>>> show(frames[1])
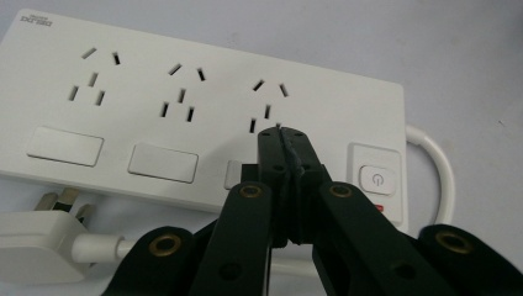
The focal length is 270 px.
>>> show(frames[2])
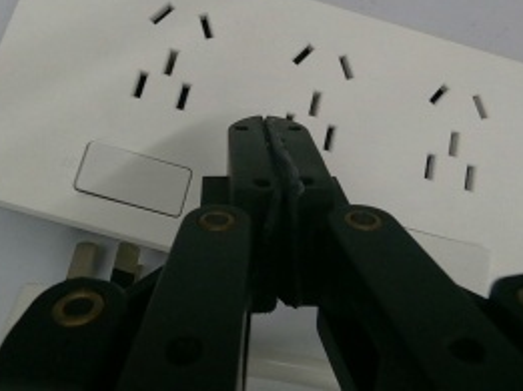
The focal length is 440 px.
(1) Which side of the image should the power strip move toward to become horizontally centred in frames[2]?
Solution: left
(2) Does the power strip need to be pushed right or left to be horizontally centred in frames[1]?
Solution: right
